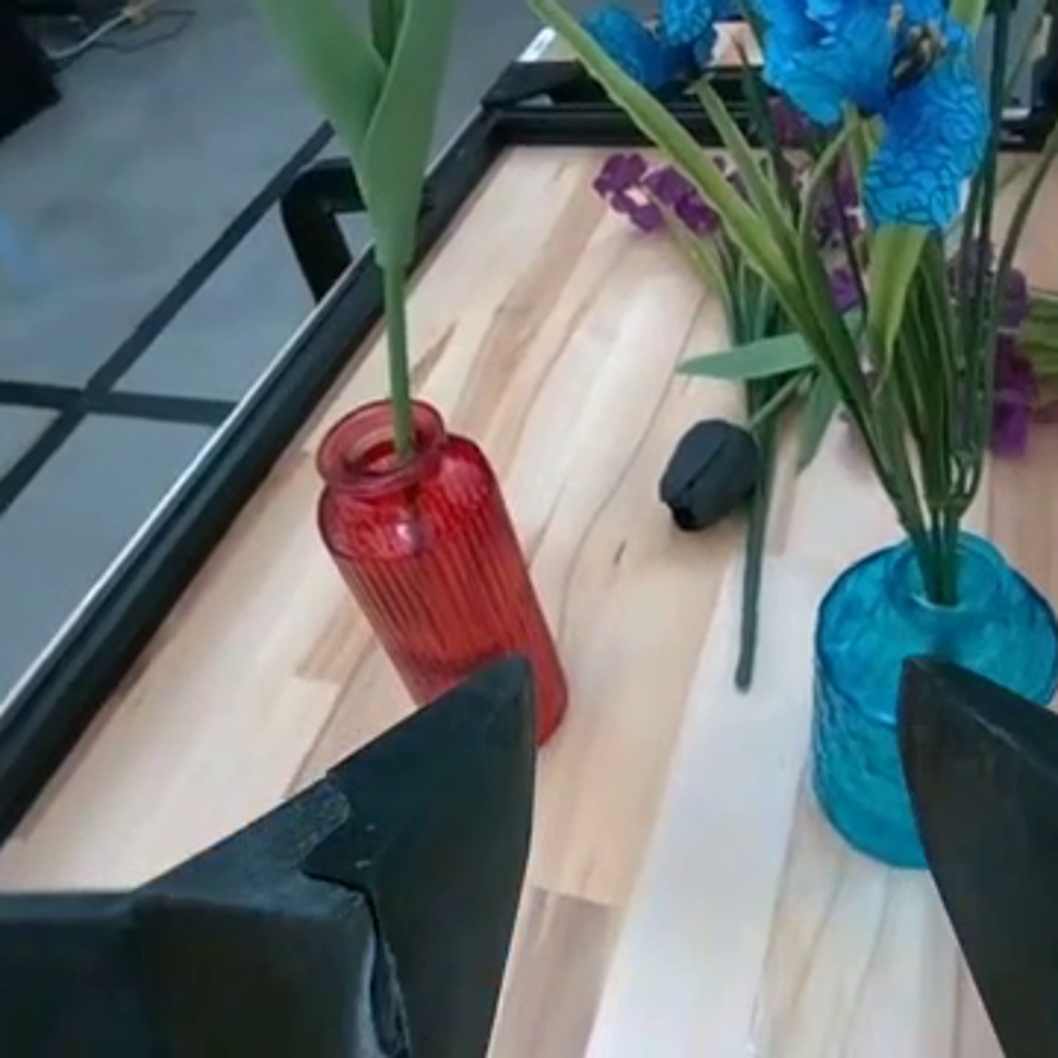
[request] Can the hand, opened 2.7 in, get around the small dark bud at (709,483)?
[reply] Yes.
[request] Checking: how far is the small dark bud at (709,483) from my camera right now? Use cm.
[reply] 38.0 cm.
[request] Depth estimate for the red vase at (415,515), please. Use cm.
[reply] 25.9 cm.
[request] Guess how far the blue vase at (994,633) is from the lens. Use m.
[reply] 0.235 m.
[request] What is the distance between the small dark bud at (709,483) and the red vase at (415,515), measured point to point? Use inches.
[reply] 6.0 in.
